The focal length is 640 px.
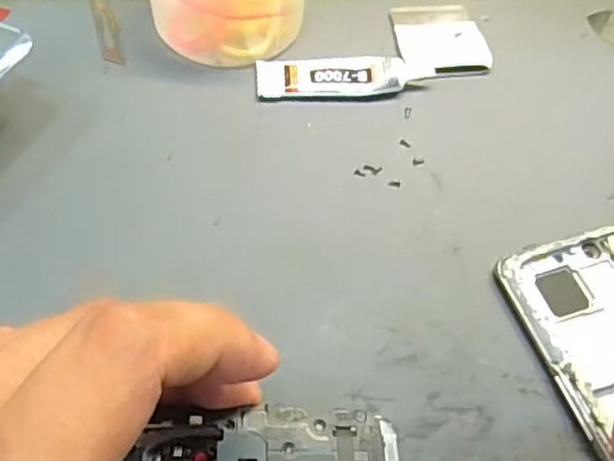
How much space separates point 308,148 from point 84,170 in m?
0.080

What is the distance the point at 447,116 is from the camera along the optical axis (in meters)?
0.250

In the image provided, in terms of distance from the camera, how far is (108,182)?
0.731ft

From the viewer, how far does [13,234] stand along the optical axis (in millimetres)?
208

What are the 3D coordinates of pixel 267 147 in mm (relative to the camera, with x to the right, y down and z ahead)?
(-15, -31, 237)

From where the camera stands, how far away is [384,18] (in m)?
0.280

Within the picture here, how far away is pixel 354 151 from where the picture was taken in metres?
0.237

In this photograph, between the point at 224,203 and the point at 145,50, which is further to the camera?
the point at 145,50

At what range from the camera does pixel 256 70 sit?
254 mm

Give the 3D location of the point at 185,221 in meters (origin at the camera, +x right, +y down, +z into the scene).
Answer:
(-0.041, -0.003, 0.216)

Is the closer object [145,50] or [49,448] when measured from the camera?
[49,448]

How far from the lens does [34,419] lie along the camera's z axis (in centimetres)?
9.9

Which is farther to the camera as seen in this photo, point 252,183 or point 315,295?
point 252,183

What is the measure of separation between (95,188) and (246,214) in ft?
0.174

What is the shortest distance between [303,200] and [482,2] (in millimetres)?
142

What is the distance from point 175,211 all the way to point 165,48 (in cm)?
8.1

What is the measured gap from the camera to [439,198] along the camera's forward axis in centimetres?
22.9

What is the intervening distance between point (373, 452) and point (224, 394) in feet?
0.130

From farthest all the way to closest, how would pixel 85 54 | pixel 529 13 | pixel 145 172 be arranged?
1. pixel 529 13
2. pixel 85 54
3. pixel 145 172

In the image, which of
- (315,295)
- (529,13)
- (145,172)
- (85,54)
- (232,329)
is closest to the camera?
(232,329)

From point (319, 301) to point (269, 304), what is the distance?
1.6 cm

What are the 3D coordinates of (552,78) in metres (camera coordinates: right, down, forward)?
(0.101, -0.062, 0.263)

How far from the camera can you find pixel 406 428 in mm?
183
